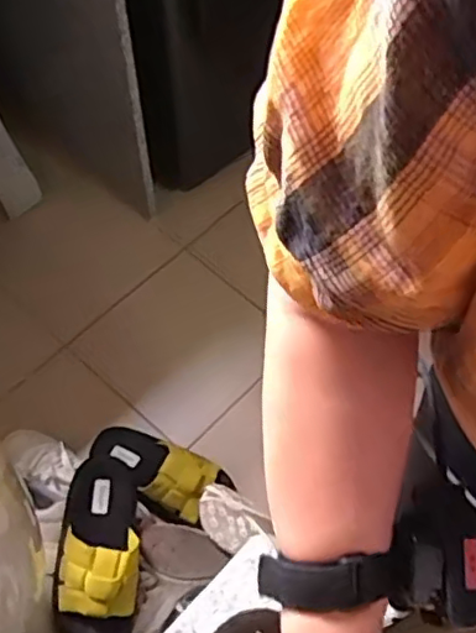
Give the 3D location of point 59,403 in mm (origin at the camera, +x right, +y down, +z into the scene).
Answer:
(-320, 158, 1284)

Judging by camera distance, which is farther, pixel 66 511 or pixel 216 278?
pixel 216 278

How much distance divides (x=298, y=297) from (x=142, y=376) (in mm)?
1065

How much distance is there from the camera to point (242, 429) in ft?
4.13

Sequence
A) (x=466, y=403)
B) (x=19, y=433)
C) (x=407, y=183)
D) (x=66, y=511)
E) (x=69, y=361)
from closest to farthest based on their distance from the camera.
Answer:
(x=407, y=183)
(x=466, y=403)
(x=66, y=511)
(x=19, y=433)
(x=69, y=361)

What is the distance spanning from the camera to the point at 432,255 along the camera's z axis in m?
0.22

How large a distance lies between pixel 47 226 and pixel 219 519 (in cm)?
73.4

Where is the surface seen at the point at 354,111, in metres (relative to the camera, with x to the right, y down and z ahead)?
(0.034, -0.060, 0.212)

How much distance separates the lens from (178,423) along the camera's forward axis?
1265 millimetres

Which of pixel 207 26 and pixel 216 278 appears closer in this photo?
pixel 207 26

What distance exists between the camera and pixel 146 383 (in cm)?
132.1

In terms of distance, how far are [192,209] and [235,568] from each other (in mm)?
943

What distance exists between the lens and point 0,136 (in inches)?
56.78

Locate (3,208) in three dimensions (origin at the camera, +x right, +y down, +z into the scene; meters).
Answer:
(-0.493, -0.226, 1.530)

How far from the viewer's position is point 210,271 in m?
1.47

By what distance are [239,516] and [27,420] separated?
419mm

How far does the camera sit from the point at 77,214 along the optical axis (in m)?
1.51

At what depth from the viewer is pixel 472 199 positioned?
20.2 centimetres

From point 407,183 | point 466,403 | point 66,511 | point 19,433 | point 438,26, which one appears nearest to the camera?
point 438,26

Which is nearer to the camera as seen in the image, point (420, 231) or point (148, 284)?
point (420, 231)

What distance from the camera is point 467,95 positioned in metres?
0.18

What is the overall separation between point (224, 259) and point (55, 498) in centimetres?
61.2

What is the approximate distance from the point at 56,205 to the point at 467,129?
55.76 inches
